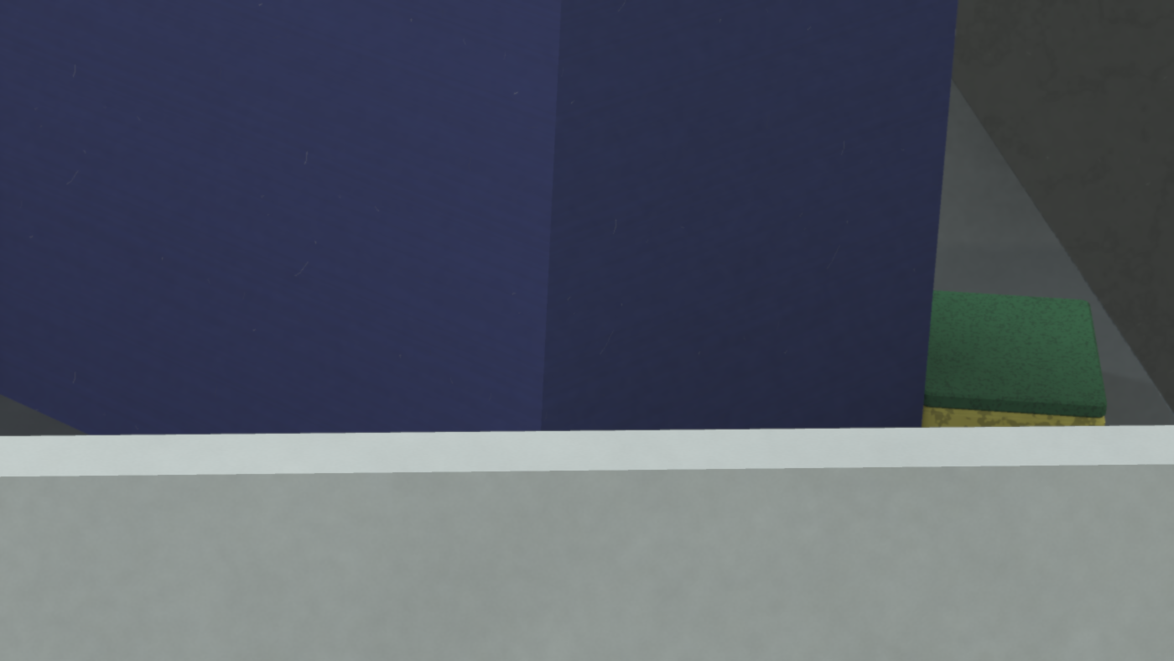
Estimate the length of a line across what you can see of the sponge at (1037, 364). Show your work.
Physical size ≈ 6.2 cm
Opposite edges: (927, 358), (1100, 369)
Apparent size = sqrt((1100 - 927)^2 + (369 - 358)^2) = 173 px
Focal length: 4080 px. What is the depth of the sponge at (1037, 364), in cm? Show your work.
Distance from the camera = focal length * physical size / apparent size = 4080 * 6.2 / 173 = 146.2 cm
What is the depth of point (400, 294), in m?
1.301
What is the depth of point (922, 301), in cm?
141.1
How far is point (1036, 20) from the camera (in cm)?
308.1
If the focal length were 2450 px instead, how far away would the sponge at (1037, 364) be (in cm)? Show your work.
Distance from the camera = focal length * physical size / apparent size = 2450 * 6.2 / 173 = 87.8 cm
